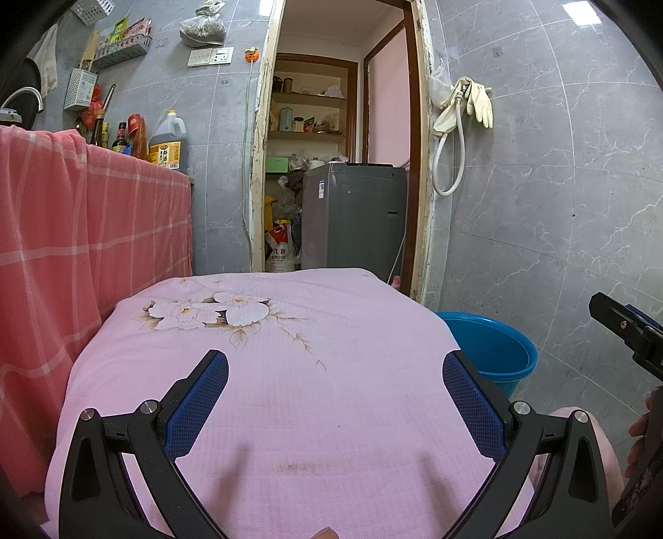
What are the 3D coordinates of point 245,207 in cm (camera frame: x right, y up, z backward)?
(-30.5, 25.4, -82.9)

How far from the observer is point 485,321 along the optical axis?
1.730ft

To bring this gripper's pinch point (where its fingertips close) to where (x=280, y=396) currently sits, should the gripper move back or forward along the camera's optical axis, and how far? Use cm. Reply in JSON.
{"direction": "forward", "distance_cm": 4.1}

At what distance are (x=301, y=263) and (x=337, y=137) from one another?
1.235 meters

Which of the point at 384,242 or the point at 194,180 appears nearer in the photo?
the point at 194,180

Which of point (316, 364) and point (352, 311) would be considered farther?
point (352, 311)

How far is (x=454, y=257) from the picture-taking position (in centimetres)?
106.5

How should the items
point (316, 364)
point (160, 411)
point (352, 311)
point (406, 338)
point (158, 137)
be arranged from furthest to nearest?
point (158, 137) > point (352, 311) > point (406, 338) > point (316, 364) > point (160, 411)

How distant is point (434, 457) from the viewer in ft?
0.394

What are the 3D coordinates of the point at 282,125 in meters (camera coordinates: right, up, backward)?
(-0.435, 1.335, -1.880)

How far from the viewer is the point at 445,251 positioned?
43.65 inches

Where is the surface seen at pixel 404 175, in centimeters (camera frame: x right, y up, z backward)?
(42.3, 61.8, -138.1)

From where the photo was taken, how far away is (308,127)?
6.410 ft

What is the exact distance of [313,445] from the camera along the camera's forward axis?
0.433 feet

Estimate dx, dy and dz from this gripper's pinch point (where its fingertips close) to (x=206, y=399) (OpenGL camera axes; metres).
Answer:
(-0.051, -0.014, 0.045)

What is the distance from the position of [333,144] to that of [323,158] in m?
0.169

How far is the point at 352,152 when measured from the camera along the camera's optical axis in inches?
79.93

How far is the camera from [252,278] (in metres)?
0.453

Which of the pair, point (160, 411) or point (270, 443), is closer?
point (160, 411)

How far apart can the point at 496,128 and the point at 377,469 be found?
109.7 centimetres

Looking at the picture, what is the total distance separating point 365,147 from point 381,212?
914 mm

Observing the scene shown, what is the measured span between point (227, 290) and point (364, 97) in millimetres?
2210

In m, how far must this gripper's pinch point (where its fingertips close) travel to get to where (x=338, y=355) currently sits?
0.101

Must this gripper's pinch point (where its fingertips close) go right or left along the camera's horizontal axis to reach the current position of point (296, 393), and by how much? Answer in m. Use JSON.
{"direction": "left", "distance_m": 0.027}

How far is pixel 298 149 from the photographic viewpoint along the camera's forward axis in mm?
2013

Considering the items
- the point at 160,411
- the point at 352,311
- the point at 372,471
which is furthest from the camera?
the point at 352,311

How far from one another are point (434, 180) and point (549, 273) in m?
0.560
